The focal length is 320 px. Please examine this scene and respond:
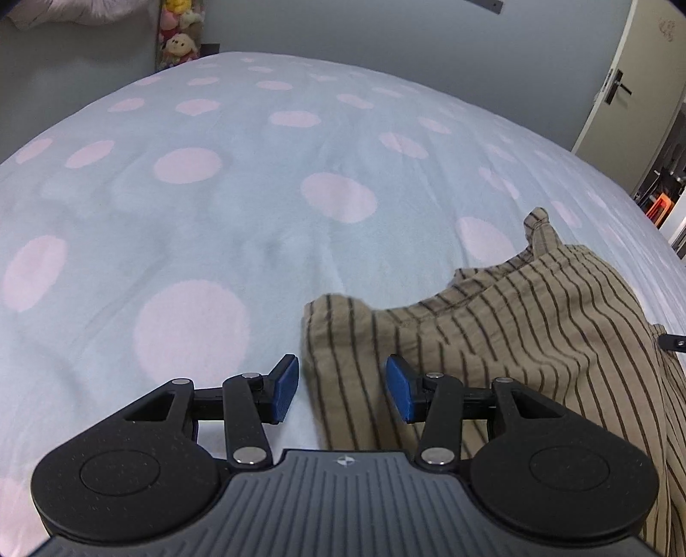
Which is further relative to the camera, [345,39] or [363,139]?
[345,39]

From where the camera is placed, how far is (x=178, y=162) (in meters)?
0.280

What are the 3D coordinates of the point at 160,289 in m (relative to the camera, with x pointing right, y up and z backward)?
(-0.117, -0.003, -0.181)

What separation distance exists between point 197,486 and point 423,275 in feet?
0.716

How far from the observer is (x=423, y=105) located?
64.3 cm

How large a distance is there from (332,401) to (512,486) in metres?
0.109

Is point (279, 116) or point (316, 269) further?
point (279, 116)

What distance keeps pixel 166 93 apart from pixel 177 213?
0.388 metres

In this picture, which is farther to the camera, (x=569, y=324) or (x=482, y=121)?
(x=482, y=121)

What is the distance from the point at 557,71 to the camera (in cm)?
128.0

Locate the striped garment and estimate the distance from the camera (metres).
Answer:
[505, 325], 0.193 metres

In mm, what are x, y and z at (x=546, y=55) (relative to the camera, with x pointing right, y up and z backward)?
(1175, 1339, -1237)

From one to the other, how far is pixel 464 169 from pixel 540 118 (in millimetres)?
1718

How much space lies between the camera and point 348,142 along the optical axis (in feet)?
1.245

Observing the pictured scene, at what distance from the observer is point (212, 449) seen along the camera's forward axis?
0.124 meters

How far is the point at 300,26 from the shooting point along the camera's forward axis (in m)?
1.353

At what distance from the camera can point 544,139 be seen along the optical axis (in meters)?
0.927

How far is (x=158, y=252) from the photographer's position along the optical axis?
20.1 centimetres
